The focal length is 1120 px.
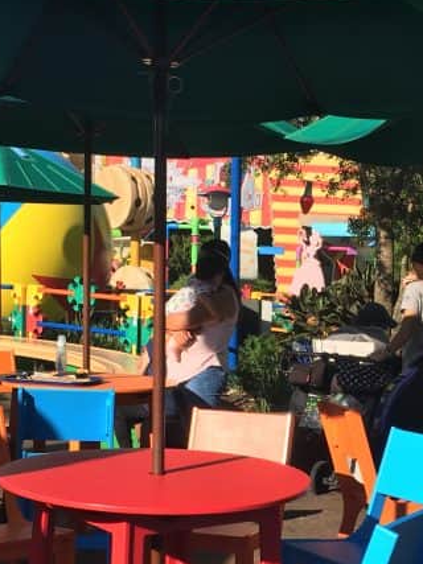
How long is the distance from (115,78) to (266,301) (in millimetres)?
9830

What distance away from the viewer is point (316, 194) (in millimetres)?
25970

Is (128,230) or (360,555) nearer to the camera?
(360,555)

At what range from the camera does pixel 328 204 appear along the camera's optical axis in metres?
26.2

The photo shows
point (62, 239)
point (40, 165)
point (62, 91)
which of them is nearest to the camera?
point (62, 91)

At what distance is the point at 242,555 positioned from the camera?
15.0 feet

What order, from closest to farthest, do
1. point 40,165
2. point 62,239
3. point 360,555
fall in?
1. point 360,555
2. point 40,165
3. point 62,239

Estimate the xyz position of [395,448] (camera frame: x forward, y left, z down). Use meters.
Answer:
(4.60, -0.77, 0.69)

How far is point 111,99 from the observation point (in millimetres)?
5455

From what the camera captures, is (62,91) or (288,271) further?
(288,271)

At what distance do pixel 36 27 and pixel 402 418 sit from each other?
2.54 metres

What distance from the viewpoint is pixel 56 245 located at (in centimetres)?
1818

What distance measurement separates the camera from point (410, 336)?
7213 millimetres

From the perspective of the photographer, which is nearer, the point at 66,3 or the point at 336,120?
the point at 66,3

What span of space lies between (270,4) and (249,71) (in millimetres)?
1177

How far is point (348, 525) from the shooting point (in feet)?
18.9

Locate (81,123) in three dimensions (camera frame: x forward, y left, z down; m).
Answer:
(7.28, 0.81, -0.99)

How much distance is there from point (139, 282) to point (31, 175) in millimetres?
8829

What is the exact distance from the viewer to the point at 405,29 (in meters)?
4.19

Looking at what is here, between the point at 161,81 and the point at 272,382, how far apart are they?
7.62 meters

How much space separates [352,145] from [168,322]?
1657 mm

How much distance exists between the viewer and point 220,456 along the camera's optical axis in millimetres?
4496

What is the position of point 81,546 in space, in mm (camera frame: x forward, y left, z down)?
(5638, 660, 1337)
